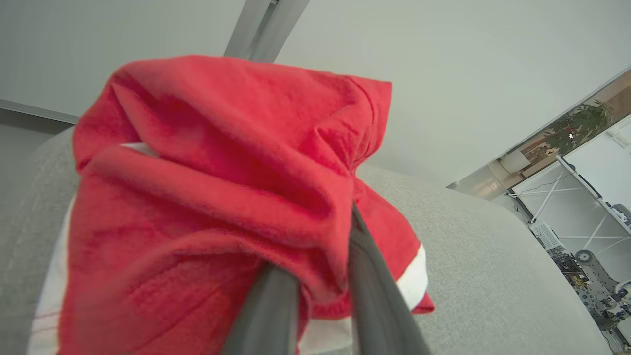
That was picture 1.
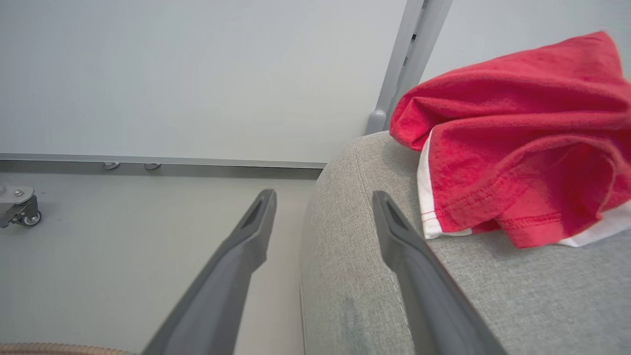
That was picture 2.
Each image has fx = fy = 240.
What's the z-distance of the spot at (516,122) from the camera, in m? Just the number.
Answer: 0.130
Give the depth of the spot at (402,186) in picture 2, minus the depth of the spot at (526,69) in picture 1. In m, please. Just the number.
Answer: -0.390
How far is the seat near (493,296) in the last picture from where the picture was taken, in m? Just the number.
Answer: 0.135
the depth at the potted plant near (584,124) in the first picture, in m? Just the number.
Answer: 2.821
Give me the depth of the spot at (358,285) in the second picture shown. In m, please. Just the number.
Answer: 0.176
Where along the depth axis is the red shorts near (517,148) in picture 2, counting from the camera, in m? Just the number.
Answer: 0.135
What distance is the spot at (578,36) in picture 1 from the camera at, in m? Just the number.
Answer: 0.545
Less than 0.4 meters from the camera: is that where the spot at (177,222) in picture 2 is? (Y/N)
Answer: N.
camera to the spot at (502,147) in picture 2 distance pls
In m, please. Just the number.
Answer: 0.141
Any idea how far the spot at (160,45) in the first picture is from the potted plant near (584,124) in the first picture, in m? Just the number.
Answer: 4.376
